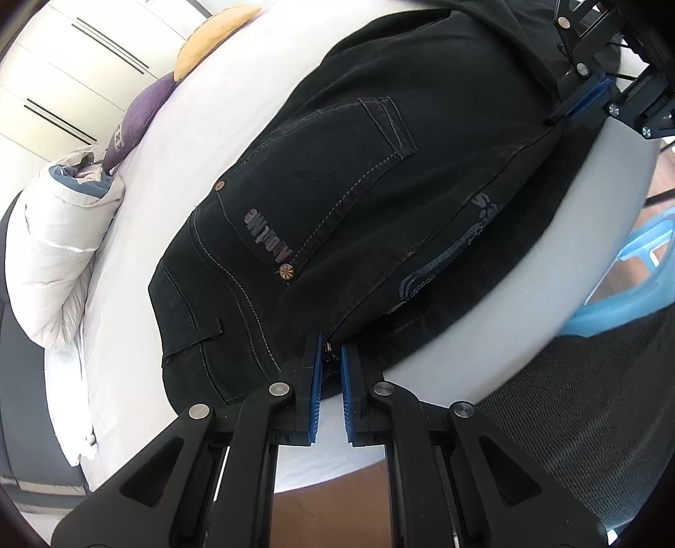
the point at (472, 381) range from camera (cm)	14.8
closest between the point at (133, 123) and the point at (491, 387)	point at (491, 387)
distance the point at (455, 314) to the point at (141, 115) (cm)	129.9
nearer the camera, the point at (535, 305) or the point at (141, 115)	point at (535, 305)
